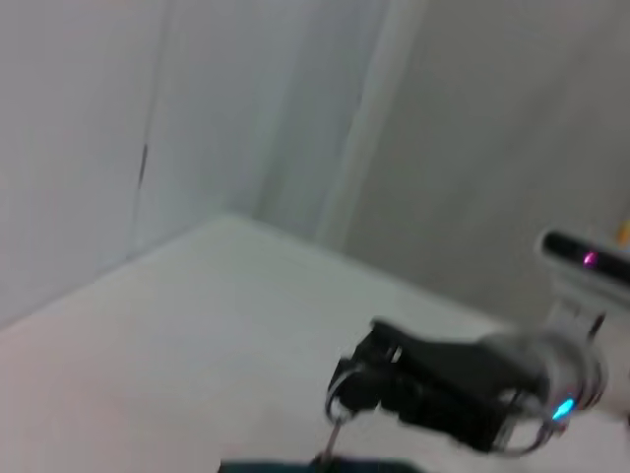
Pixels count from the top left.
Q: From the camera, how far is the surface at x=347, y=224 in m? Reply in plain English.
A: The depth is 1.51 m.
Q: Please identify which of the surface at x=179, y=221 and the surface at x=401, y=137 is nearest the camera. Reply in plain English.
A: Pretty sure it's the surface at x=179, y=221.
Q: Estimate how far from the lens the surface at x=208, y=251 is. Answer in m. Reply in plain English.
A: Its depth is about 0.78 m.
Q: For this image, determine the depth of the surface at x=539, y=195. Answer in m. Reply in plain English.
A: Roughly 1.44 m from the viewpoint.
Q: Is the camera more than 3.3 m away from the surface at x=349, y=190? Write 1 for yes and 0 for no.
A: 0
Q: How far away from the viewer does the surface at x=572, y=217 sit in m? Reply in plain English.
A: I'd estimate 1.43 m.
